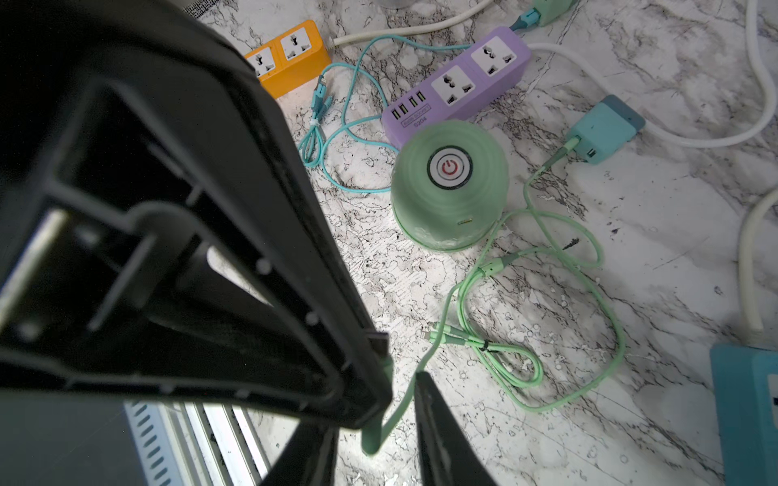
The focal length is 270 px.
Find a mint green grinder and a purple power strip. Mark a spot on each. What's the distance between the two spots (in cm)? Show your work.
Mint green grinder: pixel (449, 176), depth ≈ 18.0 cm
Purple power strip: pixel (484, 71), depth ≈ 28.1 cm
Gap across the image ≈ 13.6 cm
Depth gap = 28.1 - 18.0 = 10.1 cm
Distance = sqrt(gap across the image^2 + depth gap^2) = sqrt(13.6^2 + 10.1^2) = 16.9 cm
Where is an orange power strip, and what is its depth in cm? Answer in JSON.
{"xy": [287, 61], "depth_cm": 33.5}
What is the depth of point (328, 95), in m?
0.35
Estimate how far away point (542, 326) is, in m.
0.25
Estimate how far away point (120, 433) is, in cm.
31.0
